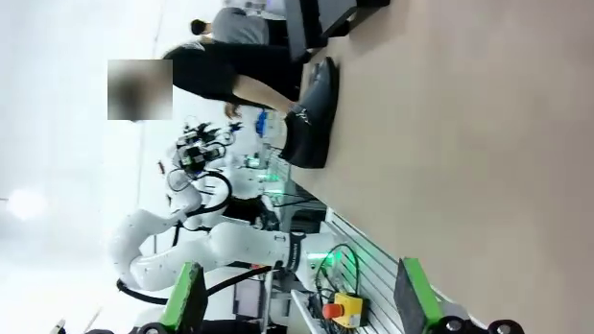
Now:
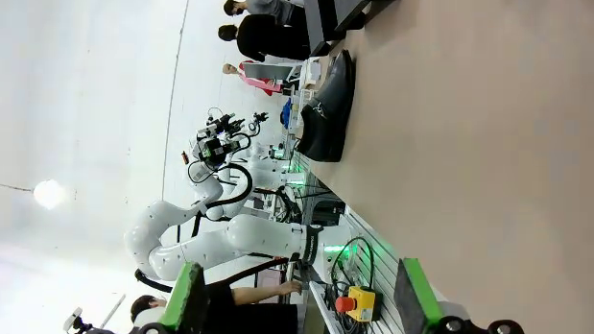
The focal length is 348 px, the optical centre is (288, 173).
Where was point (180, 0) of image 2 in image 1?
[156, 8]
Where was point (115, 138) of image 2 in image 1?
[89, 148]
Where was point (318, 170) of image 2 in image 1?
[300, 177]
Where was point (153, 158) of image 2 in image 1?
[127, 168]
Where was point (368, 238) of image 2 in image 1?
[352, 244]
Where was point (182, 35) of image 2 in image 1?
[157, 42]
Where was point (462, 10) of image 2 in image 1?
[455, 16]
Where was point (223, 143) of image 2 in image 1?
[202, 151]
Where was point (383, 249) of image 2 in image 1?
[368, 254]
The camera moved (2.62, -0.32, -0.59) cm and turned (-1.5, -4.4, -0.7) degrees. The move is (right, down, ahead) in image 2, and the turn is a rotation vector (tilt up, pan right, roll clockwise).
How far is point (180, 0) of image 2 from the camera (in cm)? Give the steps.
Same point in image 1: (156, 8)
Lens distortion: too large to triangulate
Depth by eye ~ 435.9 cm
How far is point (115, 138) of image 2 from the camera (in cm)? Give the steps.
Same point in image 1: (89, 148)
Lens distortion: too large to triangulate
Depth by eye ~ 445.4 cm
